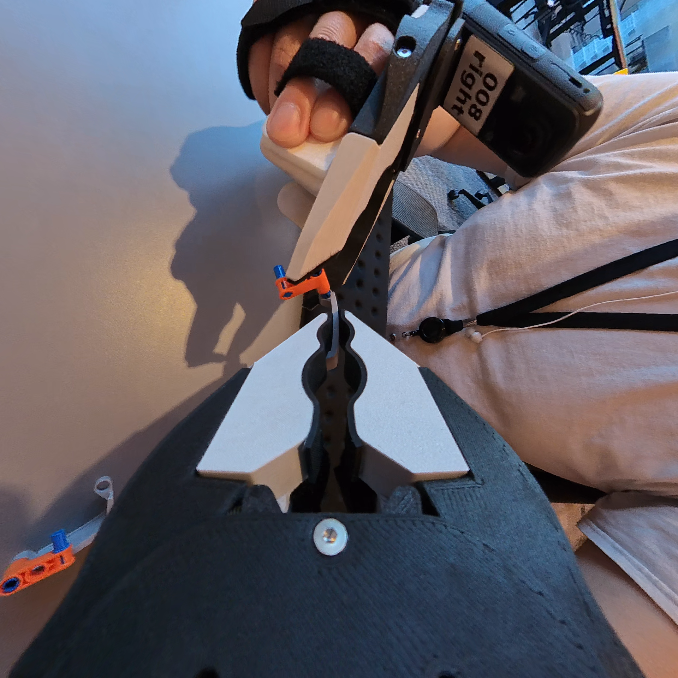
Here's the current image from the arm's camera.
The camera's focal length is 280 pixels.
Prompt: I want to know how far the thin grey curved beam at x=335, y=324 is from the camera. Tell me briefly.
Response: The thin grey curved beam at x=335, y=324 sits about 132 millimetres away.

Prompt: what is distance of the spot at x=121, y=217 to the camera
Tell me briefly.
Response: Looks like 186 millimetres.

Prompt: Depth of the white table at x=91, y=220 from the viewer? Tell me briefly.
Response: 176 millimetres.

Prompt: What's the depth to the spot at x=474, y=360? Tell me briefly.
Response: That's 327 millimetres.

